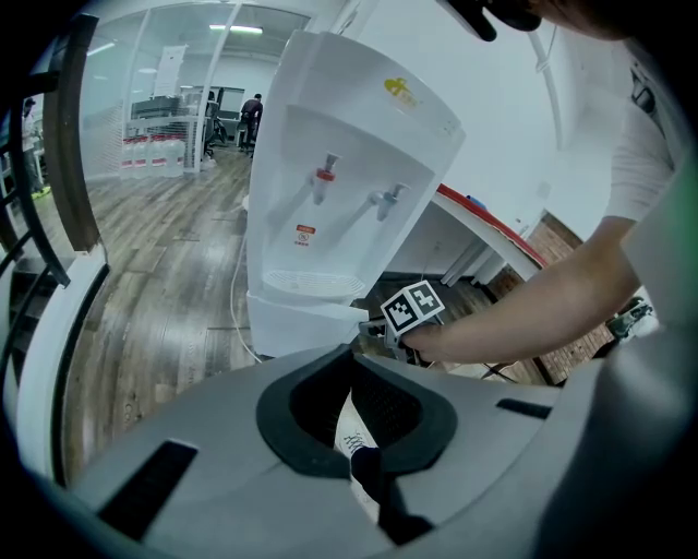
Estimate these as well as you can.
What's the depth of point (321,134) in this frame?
Approximately 16.6 centimeters.
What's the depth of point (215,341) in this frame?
Approximately 53.3 centimeters.
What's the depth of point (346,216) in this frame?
Approximately 28.8 centimeters.
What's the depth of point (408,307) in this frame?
Approximately 26.5 centimeters.
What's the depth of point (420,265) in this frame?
Approximately 131.8 centimeters.
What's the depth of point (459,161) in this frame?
Approximately 69.5 centimeters.
